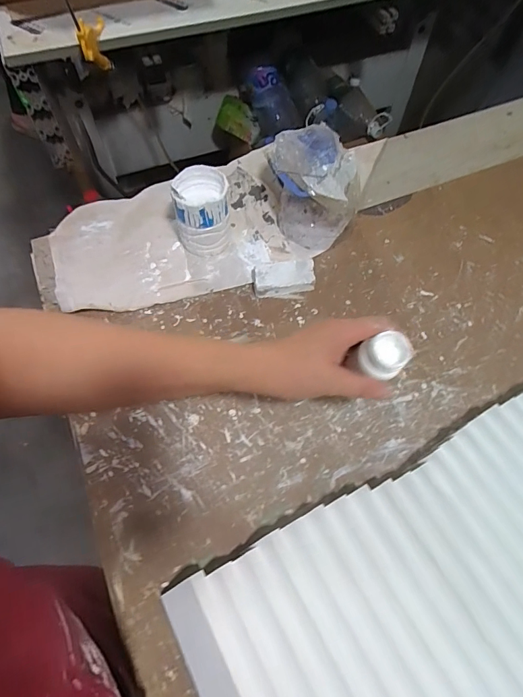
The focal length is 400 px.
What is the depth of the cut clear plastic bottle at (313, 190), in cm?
48.9
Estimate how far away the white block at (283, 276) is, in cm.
48.7
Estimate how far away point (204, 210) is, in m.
0.460
